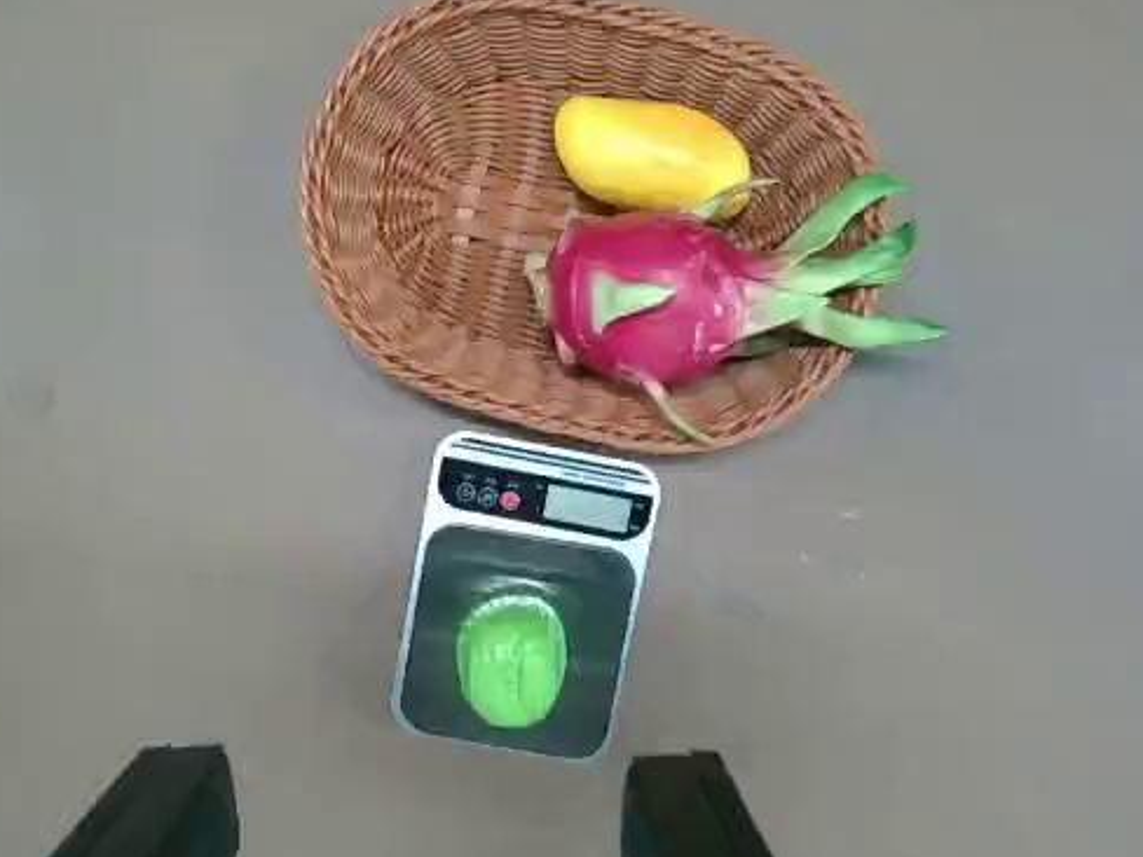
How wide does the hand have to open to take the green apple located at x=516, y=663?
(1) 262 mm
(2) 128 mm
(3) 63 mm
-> 3
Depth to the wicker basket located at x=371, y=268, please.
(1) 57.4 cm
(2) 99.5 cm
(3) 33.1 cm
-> 1
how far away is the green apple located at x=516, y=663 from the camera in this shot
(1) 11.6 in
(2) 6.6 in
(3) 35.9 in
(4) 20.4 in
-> 4
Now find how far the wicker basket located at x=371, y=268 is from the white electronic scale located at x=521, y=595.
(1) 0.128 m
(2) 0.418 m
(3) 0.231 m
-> 3
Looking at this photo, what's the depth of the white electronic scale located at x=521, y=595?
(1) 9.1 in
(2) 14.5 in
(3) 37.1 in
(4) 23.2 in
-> 4
